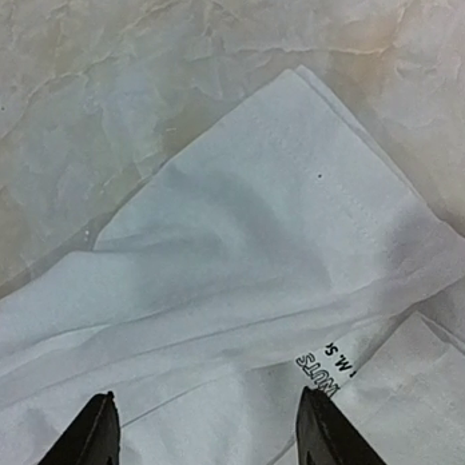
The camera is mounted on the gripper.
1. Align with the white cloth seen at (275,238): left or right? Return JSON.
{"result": "right"}
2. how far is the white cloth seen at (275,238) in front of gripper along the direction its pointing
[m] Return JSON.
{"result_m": 0.096}
